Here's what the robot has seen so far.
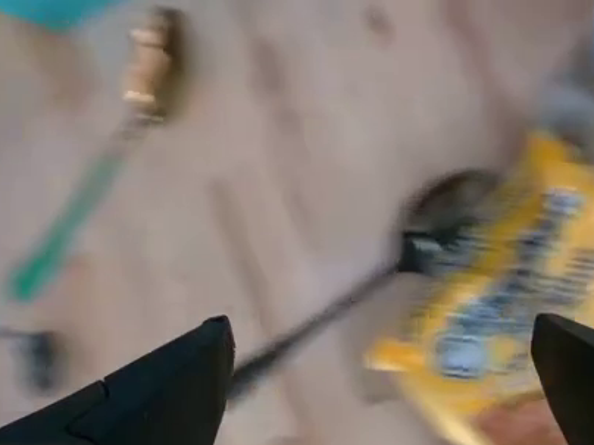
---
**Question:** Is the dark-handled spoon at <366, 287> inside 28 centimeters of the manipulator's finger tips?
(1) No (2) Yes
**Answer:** (2)

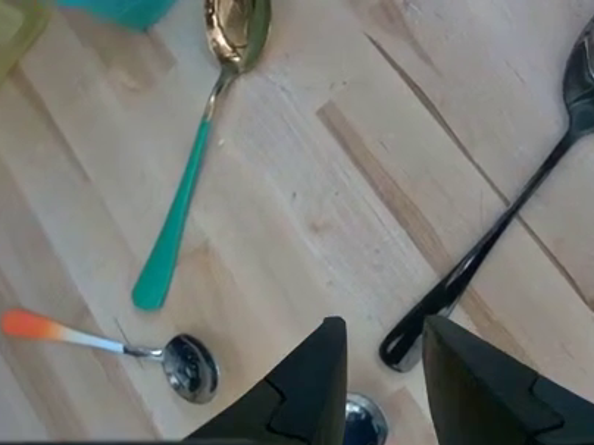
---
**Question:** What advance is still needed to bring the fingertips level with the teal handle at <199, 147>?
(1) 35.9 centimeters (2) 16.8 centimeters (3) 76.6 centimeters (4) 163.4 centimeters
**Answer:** (2)

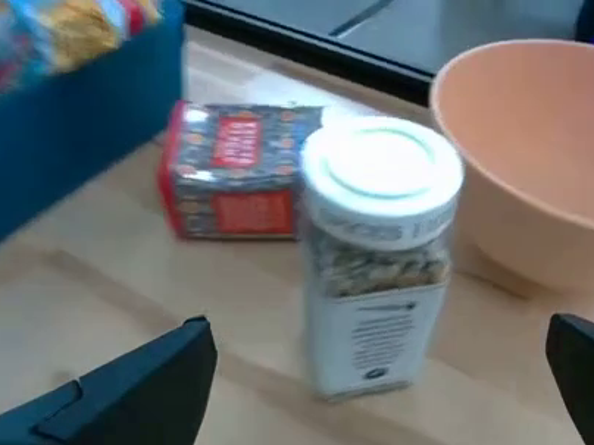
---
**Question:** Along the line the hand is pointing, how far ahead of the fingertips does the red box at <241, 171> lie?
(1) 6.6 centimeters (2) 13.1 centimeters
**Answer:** (2)

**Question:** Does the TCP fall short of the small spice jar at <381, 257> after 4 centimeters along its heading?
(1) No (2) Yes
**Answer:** (1)

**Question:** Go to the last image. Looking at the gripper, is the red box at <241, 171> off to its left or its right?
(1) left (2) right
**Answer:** (1)

